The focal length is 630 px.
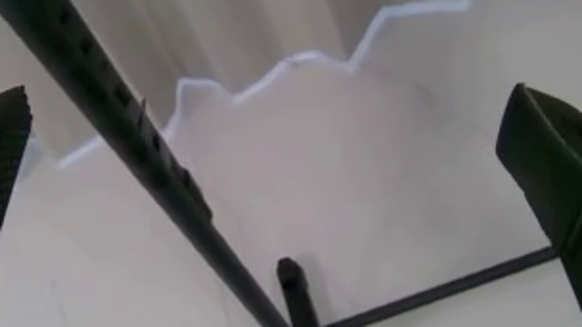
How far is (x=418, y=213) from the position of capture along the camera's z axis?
39.12 inches

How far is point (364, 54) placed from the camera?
1130 mm

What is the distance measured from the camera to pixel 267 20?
1.030 metres

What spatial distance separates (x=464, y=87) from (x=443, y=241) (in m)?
0.284

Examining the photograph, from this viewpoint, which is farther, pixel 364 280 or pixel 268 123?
pixel 268 123

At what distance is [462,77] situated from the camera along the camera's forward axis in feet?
3.598

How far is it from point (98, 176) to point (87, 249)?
143 mm

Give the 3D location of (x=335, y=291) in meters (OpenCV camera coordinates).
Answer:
(0.062, 0.192, 0.959)

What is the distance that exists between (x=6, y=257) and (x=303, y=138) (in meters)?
0.591

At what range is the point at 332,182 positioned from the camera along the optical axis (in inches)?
41.55

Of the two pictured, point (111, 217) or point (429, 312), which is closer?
point (429, 312)

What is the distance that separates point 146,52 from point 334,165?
14.51 inches

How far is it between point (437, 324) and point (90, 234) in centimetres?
60.5

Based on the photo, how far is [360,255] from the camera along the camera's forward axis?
98.0cm

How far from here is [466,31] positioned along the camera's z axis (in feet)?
3.695

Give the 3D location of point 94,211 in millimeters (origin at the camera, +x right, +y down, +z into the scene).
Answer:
(-368, 90, 1128)

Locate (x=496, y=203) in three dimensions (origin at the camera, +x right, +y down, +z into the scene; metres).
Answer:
(0.300, 0.059, 0.971)

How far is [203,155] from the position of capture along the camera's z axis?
1.138m

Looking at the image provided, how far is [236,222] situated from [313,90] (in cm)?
28.0

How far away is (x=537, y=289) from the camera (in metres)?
0.891
